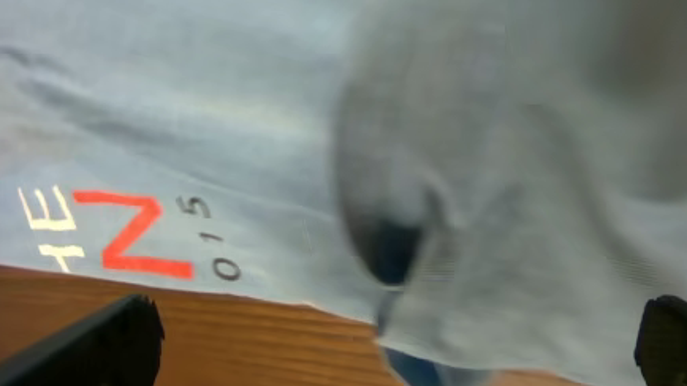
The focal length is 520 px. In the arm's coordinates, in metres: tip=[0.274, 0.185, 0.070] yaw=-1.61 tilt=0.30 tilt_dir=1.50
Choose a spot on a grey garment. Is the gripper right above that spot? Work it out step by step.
Grey garment: pixel (627, 127)
Going straight down, the gripper lands at: (470, 154)
Gap right in the image ≈ 0.044 m
Gap up in the image ≈ 0.013 m
Image right, in the arm's axes = (cos(yaw), sin(yaw)) = (cos(-1.61), sin(-1.61)) = (-0.039, -0.999)
Image up, in the arm's axes = (-sin(yaw), cos(yaw)) = (0.999, -0.039)
Move = gap right × image right + gap up × image up = 0.044 × (-0.039, -0.999) + 0.013 × (0.999, -0.039) = (0.011, -0.044) m
New position = tip + move = (0.274, 0.185) + (0.011, -0.044) = (0.285, 0.141) m
Distance to move = √(0.011² + (-0.044)²) = 0.045 m
Lined up (within 0.02 m)? 0.045 ≥ 0.02, so no
